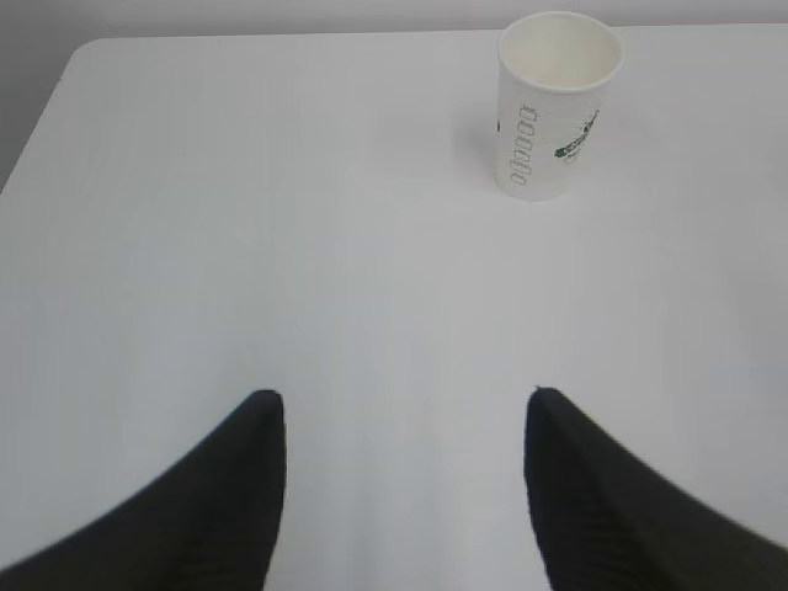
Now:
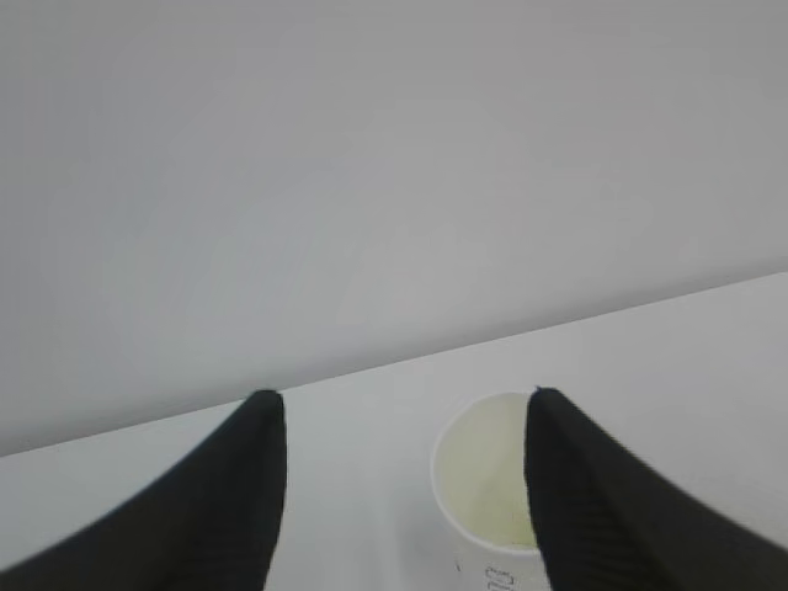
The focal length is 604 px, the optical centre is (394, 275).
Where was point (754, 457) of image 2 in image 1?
[730, 130]
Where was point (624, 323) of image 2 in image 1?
[676, 31]
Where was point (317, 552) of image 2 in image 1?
[401, 128]
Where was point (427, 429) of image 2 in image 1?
[494, 74]
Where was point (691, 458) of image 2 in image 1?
[684, 123]
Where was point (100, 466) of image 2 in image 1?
[248, 53]
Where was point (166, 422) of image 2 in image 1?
[296, 36]
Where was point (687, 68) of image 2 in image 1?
out of view
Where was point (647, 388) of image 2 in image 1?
[672, 77]
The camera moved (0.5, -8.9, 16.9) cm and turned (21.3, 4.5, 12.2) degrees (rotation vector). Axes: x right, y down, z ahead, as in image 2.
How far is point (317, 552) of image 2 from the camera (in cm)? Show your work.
Match in image 1: (401, 128)
Lens distortion: small
Without the rotation = (401, 128) rotated by (-21.3, -4.5, -12.2) degrees = (347, 361)
Shift in y = 361 − 552 = -191 px
Pixels from centre = 361 − 275 = 86 px
Depth = (focal length × move down − pixels from centre × move ahead) / shift = (604 × (-8.9) − 86 × 16.9) / (-191) = (-5375.6 − 1453.4) / (-191) = -6829 / (-191) = 35.8 cm
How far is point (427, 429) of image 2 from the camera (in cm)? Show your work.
Match in image 1: (494, 74)
Lens distortion: small
Without the rotation = (494, 74) rotated by (-21.3, -4.5, -12.2) degrees = (423, 294)
Shift in y = 294 − 429 = -135 px
Pixels from centre = 294 − 275 = 19 px
Depth = (focal length × move down − pixels from centre × move ahead) / shift = (604 × (-8.9) − 19 × 16.9) / (-135) = (-5375.6 − 321.1) / (-135) = -5696.7 / (-135) = 42.2 cm
